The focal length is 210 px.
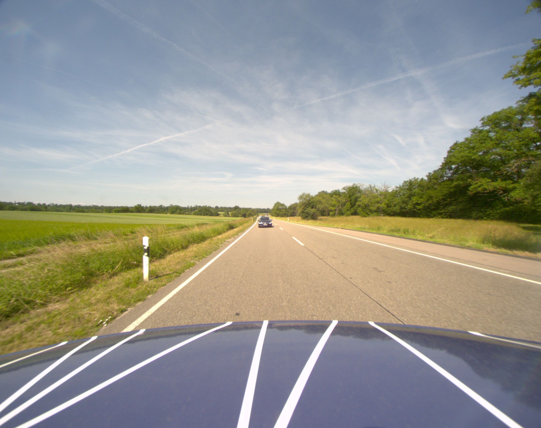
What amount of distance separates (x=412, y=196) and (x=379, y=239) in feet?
214

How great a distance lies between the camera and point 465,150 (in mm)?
47384

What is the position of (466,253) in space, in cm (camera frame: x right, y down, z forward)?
(817, 167, 873)

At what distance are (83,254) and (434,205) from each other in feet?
235

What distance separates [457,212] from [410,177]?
3062cm

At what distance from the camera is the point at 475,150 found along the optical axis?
45.5 metres

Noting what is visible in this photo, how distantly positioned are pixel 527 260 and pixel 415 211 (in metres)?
68.5

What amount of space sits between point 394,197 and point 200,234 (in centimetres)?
8543

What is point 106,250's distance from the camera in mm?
6168

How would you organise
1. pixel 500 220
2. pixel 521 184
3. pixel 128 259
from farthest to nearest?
pixel 500 220, pixel 521 184, pixel 128 259

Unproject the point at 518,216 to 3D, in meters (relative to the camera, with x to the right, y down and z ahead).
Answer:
(47.04, 0.46, 40.05)

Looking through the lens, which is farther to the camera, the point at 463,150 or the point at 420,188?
the point at 420,188

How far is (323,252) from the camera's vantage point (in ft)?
29.2

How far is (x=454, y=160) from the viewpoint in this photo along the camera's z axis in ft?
151

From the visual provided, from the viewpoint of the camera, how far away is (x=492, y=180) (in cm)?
4361

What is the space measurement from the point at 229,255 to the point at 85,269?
4.83 metres

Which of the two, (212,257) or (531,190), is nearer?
(212,257)

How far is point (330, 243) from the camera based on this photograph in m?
11.7

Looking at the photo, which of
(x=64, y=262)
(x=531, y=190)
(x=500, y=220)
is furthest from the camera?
(x=500, y=220)

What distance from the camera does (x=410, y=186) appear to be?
65869 mm

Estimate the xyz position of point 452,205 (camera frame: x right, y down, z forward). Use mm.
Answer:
(44513, -1973, 51331)

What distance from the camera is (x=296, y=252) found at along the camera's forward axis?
9.08 m

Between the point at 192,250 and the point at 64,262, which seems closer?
the point at 64,262
